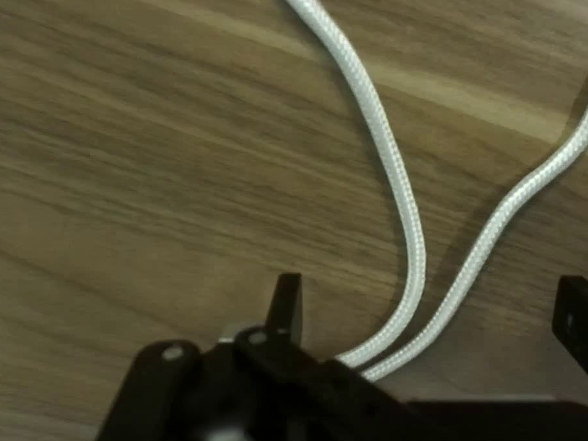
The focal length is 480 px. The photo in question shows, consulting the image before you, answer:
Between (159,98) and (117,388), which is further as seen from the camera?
(117,388)

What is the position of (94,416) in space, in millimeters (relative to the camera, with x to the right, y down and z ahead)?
(-81, 80, 203)

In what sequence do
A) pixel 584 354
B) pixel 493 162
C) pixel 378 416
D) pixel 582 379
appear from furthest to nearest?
pixel 582 379, pixel 493 162, pixel 584 354, pixel 378 416

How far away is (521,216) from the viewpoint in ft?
0.540

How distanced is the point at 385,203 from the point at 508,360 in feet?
0.278

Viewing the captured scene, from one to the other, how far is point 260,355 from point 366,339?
3.37 inches

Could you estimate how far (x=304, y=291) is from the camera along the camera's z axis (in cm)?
17.9

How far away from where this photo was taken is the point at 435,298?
0.177m

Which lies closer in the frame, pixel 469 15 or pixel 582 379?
pixel 469 15

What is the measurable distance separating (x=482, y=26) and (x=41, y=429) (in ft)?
0.747

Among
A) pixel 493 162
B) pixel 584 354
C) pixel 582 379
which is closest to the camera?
pixel 584 354

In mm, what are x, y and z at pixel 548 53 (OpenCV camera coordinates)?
(82, -54, 147)

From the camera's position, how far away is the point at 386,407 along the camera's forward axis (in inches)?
3.27

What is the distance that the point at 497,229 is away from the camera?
0.162m

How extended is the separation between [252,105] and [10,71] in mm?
76

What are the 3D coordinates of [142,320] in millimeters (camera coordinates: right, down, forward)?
(-57, 38, 187)

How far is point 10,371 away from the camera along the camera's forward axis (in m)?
0.198

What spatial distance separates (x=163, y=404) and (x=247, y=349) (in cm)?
2.4

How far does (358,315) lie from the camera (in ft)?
0.595

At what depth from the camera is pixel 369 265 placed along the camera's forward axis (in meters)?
0.174

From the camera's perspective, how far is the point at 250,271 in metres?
0.178

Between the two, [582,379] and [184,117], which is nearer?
[184,117]
